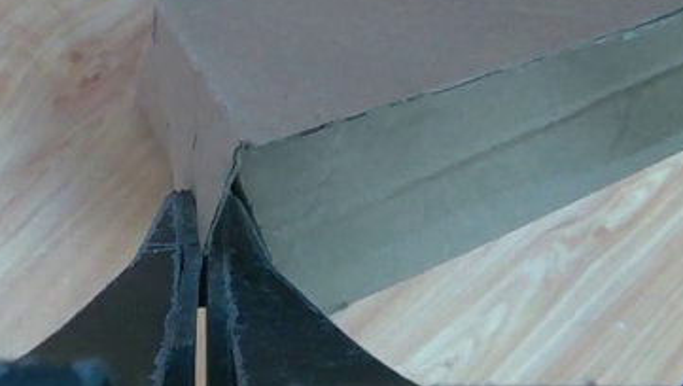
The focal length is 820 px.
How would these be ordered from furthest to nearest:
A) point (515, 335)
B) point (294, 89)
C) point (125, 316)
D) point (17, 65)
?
point (515, 335), point (17, 65), point (294, 89), point (125, 316)

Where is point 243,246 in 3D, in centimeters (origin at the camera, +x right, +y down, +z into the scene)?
(-1.4, 0.8, 11.6)

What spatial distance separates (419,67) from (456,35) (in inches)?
0.43

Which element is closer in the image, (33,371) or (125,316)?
(33,371)

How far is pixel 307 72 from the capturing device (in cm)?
12.0

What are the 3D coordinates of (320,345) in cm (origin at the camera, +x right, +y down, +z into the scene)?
(-0.2, 1.5, 8.6)

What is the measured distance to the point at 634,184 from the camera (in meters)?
0.38

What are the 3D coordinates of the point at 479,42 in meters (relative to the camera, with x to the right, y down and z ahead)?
(0.020, -0.023, 0.125)

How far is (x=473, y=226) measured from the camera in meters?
0.17

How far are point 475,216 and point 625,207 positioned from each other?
0.744ft

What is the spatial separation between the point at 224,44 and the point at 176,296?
0.05 m

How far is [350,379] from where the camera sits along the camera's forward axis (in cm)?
7.7

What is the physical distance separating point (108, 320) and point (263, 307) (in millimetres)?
18

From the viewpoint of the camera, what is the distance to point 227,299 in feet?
0.32

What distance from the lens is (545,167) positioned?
174mm

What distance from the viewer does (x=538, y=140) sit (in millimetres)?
172

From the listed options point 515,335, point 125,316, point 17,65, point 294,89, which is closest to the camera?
point 125,316

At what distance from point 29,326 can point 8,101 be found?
90mm

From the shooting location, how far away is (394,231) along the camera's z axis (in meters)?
0.16

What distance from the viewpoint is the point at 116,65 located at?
318 millimetres

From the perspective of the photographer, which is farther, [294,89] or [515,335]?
[515,335]

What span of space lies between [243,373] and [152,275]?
1.24 inches
